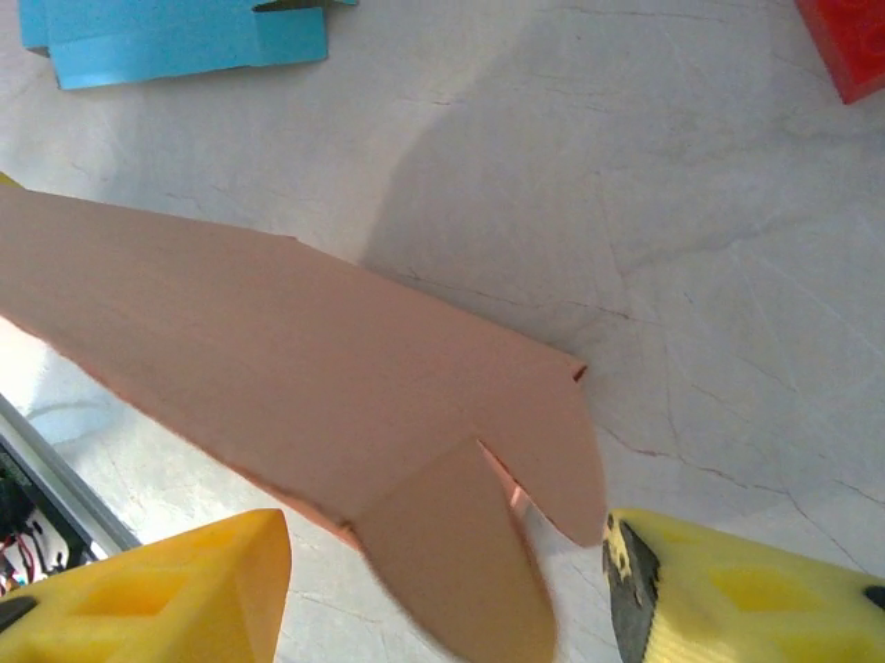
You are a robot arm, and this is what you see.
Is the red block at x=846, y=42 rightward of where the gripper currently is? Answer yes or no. Yes.
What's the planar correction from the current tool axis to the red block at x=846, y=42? 12.0 centimetres to the right, then 7.9 centimetres up.
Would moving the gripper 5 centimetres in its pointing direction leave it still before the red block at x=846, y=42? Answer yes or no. Yes.
